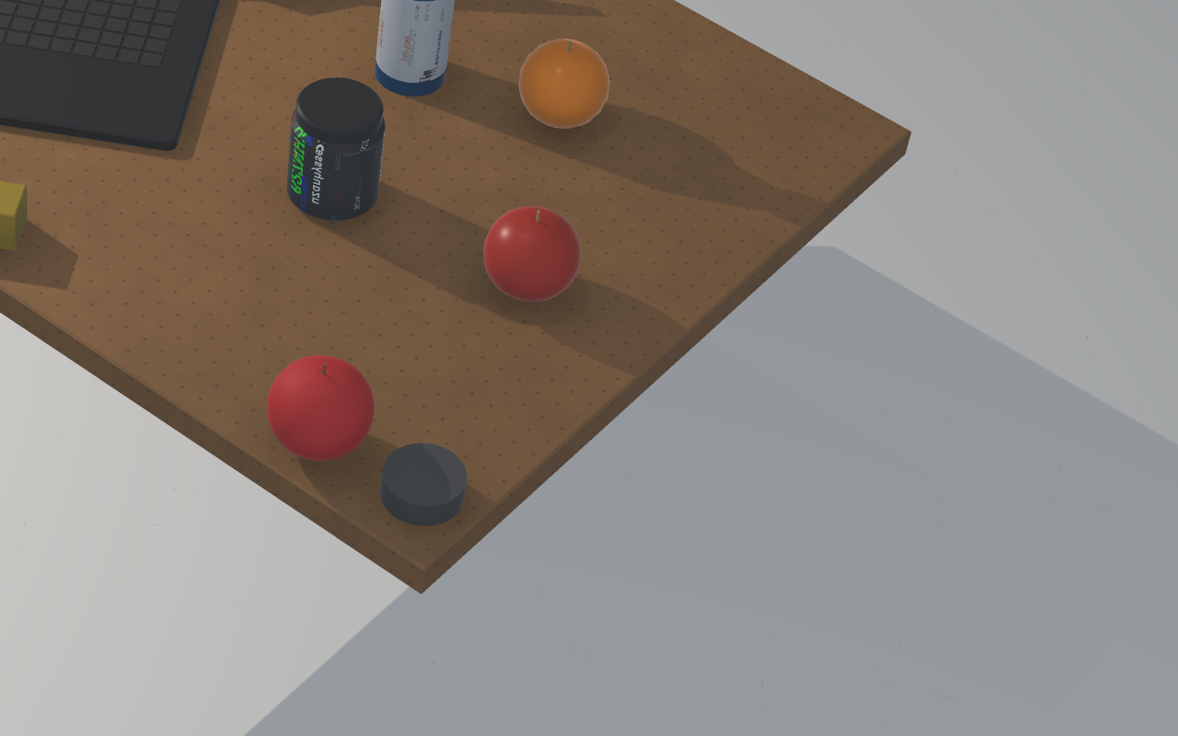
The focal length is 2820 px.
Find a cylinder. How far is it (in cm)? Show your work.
Pixel: (423, 484)
Edge pixels: (382, 478), (464, 490)
Size in the image = sqrt((464 - 382)^2 + (490 - 478)^2) = 83 px
Actual size ≈ 6.1 cm
Depth = focal length * actual size / size in the image = 2820 * 6.1 / 83 = 207.3 cm
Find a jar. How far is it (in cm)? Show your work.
Pixel: (336, 149)
Edge pixels: (328, 220), (342, 78)
Size in the image = sqrt((342 - 328)^2 + (220 - 78)^2) = 143 px
Actual size ≈ 11.5 cm
Depth = focal length * actual size / size in the image = 2820 * 11.5 / 143 = 226.8 cm
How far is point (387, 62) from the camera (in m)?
2.387
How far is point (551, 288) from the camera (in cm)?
221.1
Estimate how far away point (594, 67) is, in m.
2.362
